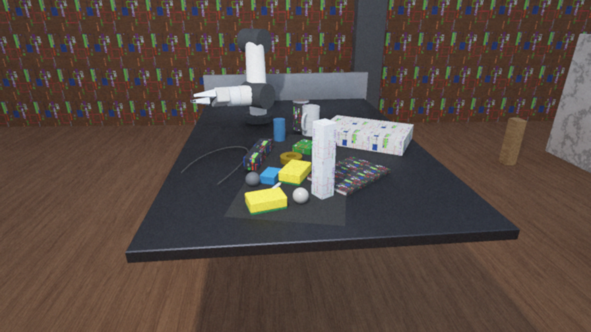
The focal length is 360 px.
Given the box at (303,147) and the book at (355,174), the farther one from the lens is the box.
The distance from the camera to the surface at (582,223) minus the distance to the surface at (295,185) comes out to 51.3 inches.
Checking the surface at (5,228) against the surface at (276,168), the farther from the camera turns out to be the surface at (5,228).
Checking the ball at (252,179) against the surface at (376,122), the farther from the camera turns out to be the surface at (376,122).
Out of the surface at (350,177) and the surface at (136,212), the one further from the camera is the surface at (136,212).
Measured in 3D, the distance from the book at (355,174) to the surface at (350,177) is 0.9 inches.
